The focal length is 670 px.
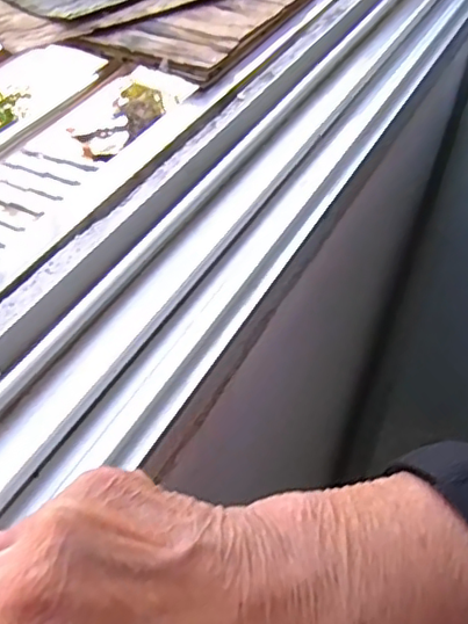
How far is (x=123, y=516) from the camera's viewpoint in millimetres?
171

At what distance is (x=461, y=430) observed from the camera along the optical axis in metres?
0.845

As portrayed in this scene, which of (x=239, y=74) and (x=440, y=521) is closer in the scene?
(x=440, y=521)

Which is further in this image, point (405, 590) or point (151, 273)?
point (151, 273)

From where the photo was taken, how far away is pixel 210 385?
0.306m

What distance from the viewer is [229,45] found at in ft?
1.720

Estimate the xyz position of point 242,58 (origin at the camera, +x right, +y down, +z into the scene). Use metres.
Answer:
(0.006, -0.203, 0.535)

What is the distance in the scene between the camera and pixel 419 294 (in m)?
0.786

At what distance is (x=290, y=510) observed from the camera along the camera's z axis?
19.5 cm

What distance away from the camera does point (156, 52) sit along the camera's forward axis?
20.21 inches

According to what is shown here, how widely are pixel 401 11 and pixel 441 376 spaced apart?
1.395 feet

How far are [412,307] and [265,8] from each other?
15.17 inches

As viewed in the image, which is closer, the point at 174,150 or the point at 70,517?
the point at 70,517

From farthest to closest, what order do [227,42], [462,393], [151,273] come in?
[462,393] > [227,42] > [151,273]

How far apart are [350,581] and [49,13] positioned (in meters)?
0.512

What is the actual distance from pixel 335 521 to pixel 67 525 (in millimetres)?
76

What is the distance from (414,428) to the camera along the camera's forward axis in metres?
0.909

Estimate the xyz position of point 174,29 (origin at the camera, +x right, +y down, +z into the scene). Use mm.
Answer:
(-49, -231, 543)

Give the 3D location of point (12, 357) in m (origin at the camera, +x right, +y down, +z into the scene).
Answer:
(-0.102, 0.021, 0.306)

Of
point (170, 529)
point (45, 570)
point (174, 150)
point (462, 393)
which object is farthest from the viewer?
point (462, 393)

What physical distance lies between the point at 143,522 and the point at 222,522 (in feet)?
0.075

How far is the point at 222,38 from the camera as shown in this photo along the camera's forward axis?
53.3 cm

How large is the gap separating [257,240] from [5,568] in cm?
23.8
